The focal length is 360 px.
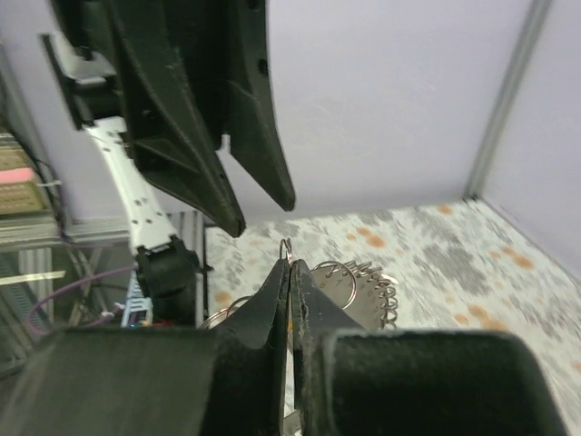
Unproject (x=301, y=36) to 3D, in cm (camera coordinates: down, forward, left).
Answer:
(-35.3, 67.2, -1.5)

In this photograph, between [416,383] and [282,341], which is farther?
[282,341]

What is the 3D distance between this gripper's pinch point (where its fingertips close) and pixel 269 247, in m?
0.60

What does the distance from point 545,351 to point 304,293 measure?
2.051 feet

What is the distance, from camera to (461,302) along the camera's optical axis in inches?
24.89

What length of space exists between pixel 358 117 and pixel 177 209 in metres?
0.47

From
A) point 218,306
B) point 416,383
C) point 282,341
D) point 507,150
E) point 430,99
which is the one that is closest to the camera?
point 416,383

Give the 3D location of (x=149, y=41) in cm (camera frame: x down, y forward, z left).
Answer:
(-7.6, 14.8, 6.1)

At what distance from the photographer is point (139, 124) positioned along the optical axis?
18.5 centimetres

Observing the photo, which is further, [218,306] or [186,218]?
[186,218]

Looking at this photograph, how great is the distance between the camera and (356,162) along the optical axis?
0.85 m

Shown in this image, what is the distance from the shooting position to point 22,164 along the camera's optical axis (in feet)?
3.04

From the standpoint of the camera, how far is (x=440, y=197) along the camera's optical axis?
3.187ft

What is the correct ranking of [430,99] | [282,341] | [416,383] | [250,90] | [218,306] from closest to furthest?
[416,383]
[282,341]
[250,90]
[218,306]
[430,99]

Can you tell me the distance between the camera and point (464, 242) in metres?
0.78

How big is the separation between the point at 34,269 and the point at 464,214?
3.107ft

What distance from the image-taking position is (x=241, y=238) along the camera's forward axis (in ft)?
2.51

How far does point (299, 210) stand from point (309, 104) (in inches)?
10.49

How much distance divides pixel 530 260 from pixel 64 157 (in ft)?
3.20

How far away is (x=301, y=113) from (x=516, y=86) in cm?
49.7

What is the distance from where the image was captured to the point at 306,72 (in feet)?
2.33

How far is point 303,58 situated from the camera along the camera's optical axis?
695mm

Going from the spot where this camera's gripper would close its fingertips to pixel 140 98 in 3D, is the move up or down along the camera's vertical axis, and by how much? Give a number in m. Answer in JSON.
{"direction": "up", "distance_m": 0.079}

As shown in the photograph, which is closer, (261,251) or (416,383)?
(416,383)

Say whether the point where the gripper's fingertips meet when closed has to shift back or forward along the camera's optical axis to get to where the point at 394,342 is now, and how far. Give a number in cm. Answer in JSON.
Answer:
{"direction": "back", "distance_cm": 11.6}

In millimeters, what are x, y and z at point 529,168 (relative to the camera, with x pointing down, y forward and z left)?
(-121, 797, -535)

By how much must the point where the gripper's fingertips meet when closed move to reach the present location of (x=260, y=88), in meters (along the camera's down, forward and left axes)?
(-0.090, 0.042, 0.017)
